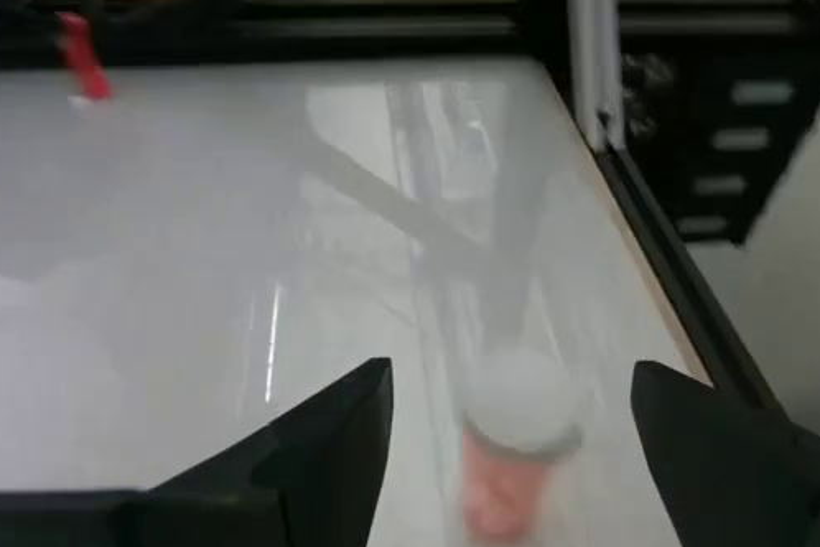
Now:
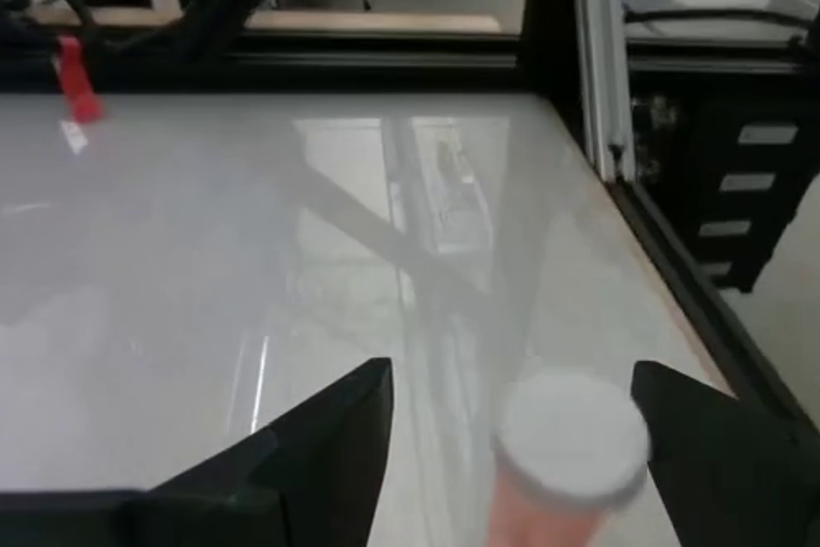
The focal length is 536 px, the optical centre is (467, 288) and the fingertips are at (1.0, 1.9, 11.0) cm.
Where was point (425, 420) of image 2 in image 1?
[436, 366]
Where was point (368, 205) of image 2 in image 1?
[373, 171]
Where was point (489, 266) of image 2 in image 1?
[488, 224]
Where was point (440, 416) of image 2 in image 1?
[451, 362]
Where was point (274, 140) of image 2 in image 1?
[280, 111]
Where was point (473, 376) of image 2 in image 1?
[478, 325]
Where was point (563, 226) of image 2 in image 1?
[555, 191]
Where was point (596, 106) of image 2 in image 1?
[585, 73]
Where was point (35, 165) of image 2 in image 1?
[48, 137]
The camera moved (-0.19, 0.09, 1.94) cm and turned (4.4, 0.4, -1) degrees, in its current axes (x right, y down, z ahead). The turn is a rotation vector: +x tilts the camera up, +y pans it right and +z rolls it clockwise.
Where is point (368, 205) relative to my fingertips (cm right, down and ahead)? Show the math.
Match in image 1: (373, 171)
Lens distortion: small
Without the rotation = (373, 171) rotated by (-4.4, -0.4, 1) degrees = (372, 212)
Shift in y = 212 − 205 = 7 px, too small to triangulate
Estimated depth ≈ 25.2 cm
Right of the camera = (x − centre x) × depth / focal length = (368 − 467) × 25.2 / 536 = -4.7 cm
Down from the camera = (y − centre y) × depth / focal length = (205 − 288) × 25.2 / 536 = -3.9 cm
From the fingertips = (right, down, depth) − fingertips = (-4.7, -3.9, 25.2) − (1.0, 1.9, 11.0) = (-5.7, -5.8, 14.2) cm
Between the fingers? no
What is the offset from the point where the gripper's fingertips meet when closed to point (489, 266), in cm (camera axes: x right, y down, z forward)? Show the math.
Match in image 1: (488, 224)
Lens distortion: small
Without the rotation = (488, 224) rotated by (-4.4, -0.4, 1) degrees = (485, 266)
Shift in x = 485 − 489 = -4 px, too small to triangulate
Estimated depth ≈ 22.6 cm
Right of the camera = (x − centre x) × depth / focal length = (489 − 467) × 22.6 / 536 = 0.9 cm
Down from the camera = (y − centre y) × depth / focal length = (266 − 288) × 22.6 / 536 = -0.9 cm
From the fingertips = (right, down, depth) − fingertips = (0.9, -0.9, 22.6) − (1.0, 1.9, 11.0) = (-0.1, -2.8, 11.6) cm
Between the fingers? no
